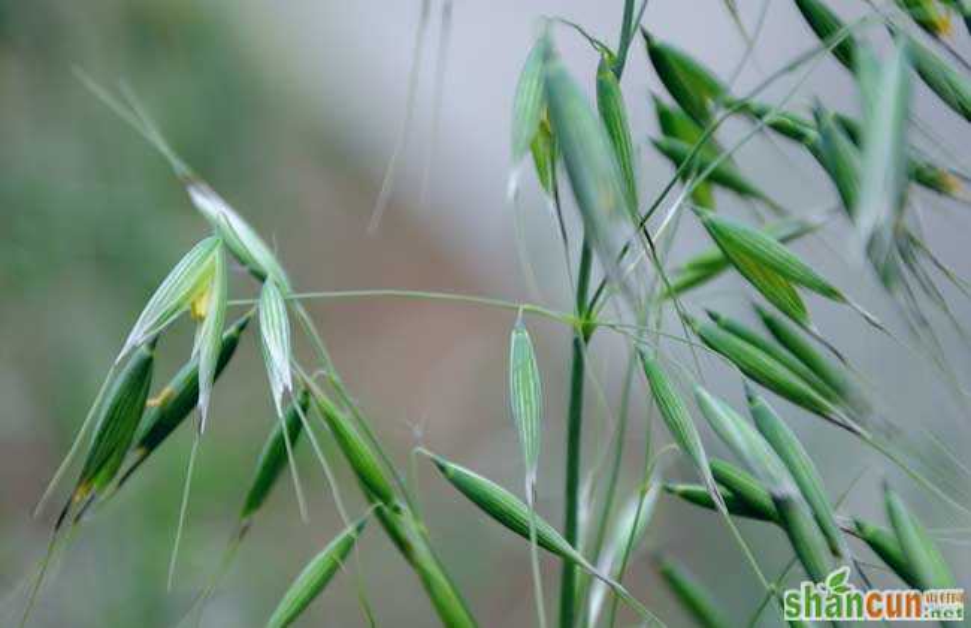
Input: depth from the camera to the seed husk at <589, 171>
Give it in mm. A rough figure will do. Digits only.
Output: 195
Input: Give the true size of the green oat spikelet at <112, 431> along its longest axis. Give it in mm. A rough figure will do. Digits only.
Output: 23
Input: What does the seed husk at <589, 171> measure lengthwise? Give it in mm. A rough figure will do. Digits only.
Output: 25
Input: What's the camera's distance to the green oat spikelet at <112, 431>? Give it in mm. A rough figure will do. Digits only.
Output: 224
